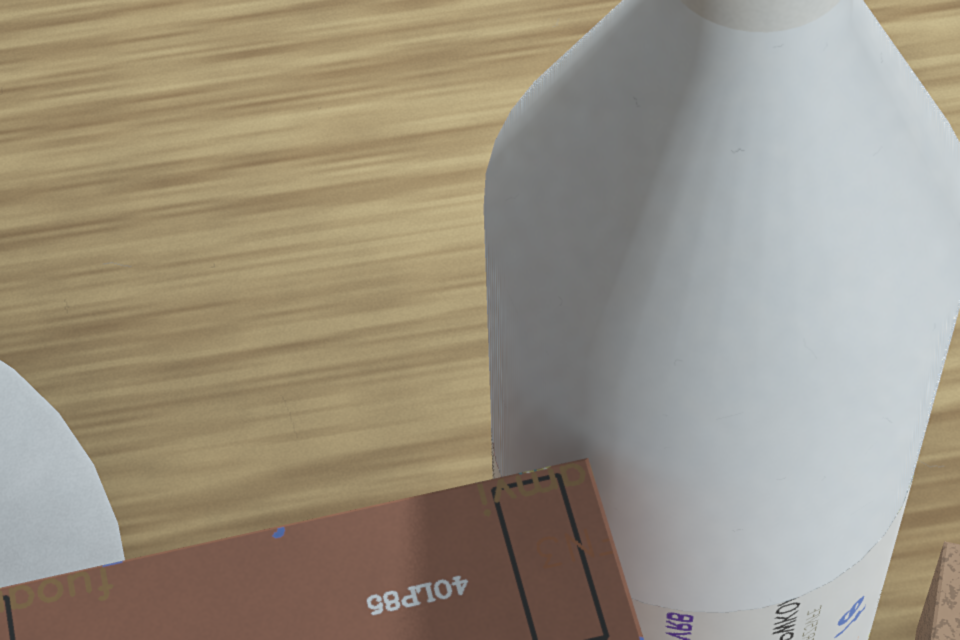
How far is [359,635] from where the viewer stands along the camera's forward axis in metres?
0.386

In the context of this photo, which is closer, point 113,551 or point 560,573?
point 560,573

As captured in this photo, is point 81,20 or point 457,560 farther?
point 81,20

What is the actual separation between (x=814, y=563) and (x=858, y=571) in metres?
0.022

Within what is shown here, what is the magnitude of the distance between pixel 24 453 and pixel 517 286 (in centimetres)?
27.5

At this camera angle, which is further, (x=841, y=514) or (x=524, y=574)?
(x=841, y=514)

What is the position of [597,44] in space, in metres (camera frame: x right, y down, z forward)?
(0.020, -0.046, 0.381)

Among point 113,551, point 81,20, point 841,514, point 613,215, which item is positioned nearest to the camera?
point 613,215

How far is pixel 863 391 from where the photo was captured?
38.9 cm

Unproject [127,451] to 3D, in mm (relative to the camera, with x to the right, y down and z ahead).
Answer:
(-101, 38, 650)

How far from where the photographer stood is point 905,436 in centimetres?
42.1

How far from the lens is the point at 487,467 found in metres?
0.645

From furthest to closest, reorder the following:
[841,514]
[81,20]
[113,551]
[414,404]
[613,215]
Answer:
[81,20] > [414,404] > [113,551] > [841,514] > [613,215]

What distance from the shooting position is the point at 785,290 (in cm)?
37.3

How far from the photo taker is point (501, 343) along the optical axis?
0.419 metres

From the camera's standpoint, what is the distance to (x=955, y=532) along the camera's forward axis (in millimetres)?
630

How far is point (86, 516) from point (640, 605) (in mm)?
218

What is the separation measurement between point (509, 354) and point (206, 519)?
0.241m

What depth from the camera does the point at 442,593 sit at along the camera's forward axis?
0.390 m

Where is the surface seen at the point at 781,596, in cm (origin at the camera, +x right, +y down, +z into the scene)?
(5.9, 5.4, 44.6)

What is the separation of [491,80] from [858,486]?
0.327 meters

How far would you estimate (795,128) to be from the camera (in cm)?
35.9

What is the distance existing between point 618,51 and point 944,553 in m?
0.242
